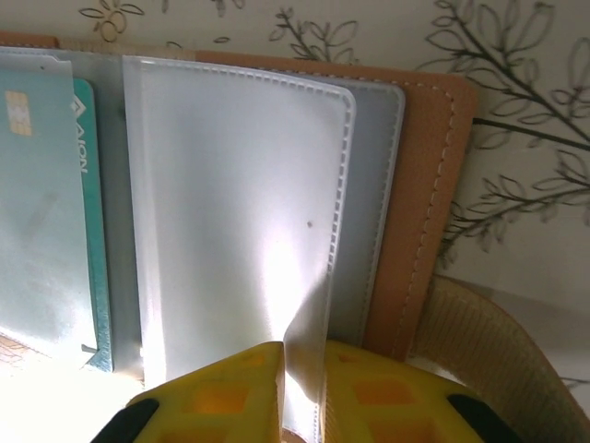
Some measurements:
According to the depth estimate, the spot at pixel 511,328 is 0.07 m from the camera.
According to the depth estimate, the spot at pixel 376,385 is 0.07 m from the camera.
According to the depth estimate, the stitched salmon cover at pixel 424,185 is 0.07 m from the camera.
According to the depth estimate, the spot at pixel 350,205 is 0.07 m from the camera.
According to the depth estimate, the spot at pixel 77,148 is 0.09 m from the camera.
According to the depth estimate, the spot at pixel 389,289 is 0.08 m from the camera.
